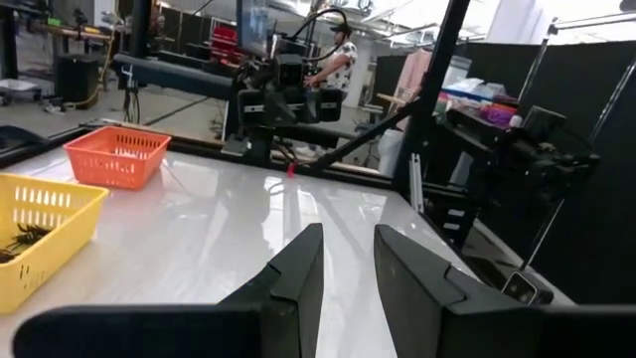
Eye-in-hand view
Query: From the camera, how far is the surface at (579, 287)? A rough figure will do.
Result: 75 inches
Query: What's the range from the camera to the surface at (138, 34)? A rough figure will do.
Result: 41 inches
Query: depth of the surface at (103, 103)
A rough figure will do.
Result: 164 inches
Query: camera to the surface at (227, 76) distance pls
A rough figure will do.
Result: 45 inches
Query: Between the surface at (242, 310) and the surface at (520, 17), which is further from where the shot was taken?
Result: the surface at (520, 17)
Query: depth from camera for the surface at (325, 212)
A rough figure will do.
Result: 24 inches
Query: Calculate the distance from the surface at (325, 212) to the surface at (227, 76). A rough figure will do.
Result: 31 inches
